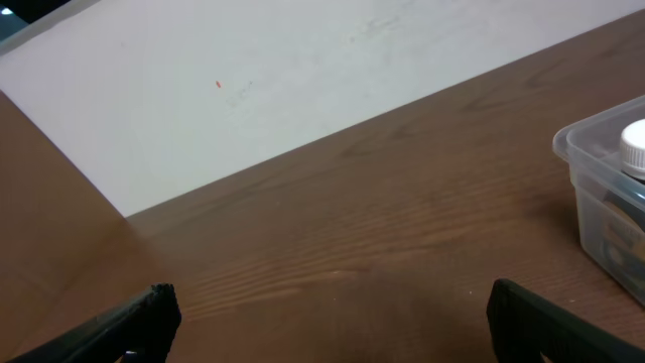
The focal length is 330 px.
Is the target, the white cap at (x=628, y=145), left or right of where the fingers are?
right
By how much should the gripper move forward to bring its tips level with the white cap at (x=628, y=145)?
approx. 0.087 metres
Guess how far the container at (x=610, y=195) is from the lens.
approx. 0.185 metres
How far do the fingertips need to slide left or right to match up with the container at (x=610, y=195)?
right: 0.164 metres
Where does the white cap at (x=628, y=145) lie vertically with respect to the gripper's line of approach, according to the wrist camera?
up: 0.016 metres
